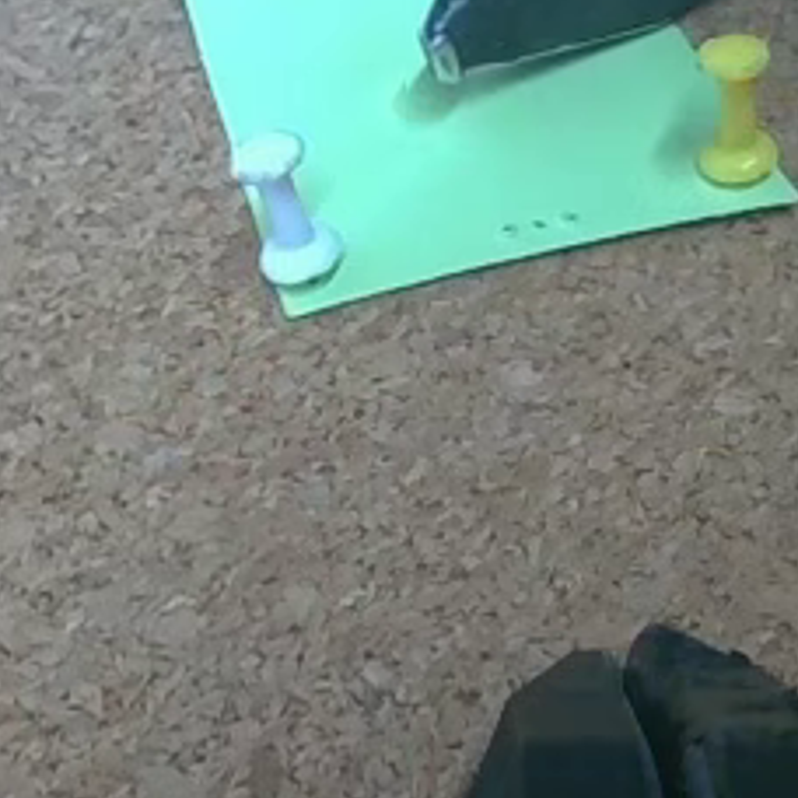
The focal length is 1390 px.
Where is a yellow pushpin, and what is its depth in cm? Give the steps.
Pixel: (740, 155)
Opposite edges: (738, 36), (738, 187)
Apparent size = 187 − 36 = 151 px
Actual size ≈ 1.4 cm
Depth = focal length × actual size / apparent size = 1390 × 1.4 / 151 = 12.9 cm
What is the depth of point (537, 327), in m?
0.127
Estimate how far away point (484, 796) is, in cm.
8.2
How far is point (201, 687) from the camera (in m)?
0.106
